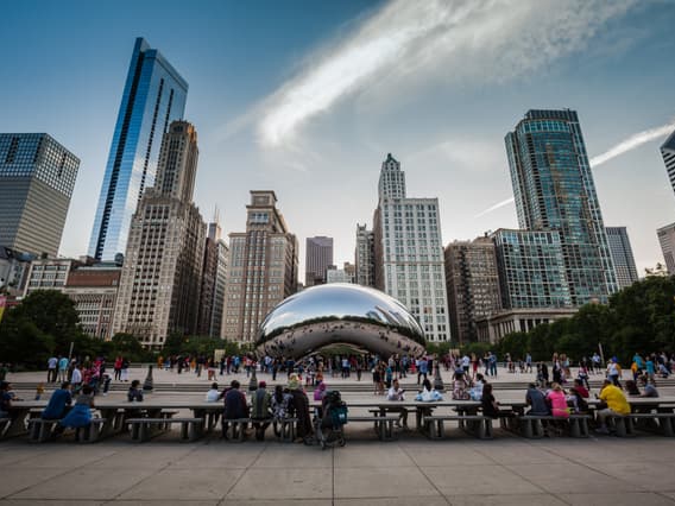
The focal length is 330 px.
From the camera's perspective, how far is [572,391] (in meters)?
7.86

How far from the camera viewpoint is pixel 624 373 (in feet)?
82.3

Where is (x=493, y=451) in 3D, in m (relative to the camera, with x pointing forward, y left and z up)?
(6.12, -2.89, -3.69)

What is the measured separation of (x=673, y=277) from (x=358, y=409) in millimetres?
36862

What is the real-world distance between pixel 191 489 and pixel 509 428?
714 cm

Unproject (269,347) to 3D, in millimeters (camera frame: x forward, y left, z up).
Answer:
(21810, 4438, -6237)

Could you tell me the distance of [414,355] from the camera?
75.9 ft

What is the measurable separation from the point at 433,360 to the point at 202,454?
21240 millimetres

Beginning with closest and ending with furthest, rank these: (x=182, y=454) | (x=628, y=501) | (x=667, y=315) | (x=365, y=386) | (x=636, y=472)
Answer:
(x=628, y=501) → (x=636, y=472) → (x=182, y=454) → (x=365, y=386) → (x=667, y=315)

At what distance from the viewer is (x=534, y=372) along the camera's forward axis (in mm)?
30459

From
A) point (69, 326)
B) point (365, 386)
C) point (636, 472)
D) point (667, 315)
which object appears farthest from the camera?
point (69, 326)

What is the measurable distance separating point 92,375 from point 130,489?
13.9 m

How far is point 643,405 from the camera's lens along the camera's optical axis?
766 cm

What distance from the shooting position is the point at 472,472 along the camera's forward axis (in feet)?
16.2

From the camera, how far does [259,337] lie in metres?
22.3

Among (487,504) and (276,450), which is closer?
(487,504)

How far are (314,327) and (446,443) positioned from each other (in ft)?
46.2

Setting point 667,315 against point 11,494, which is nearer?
point 11,494

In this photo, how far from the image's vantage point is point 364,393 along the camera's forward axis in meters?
16.1

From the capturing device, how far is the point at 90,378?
47.5 feet

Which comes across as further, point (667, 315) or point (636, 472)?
point (667, 315)

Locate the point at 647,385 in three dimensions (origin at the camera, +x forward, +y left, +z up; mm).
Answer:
(8931, -8379, -3617)

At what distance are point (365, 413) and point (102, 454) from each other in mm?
6928
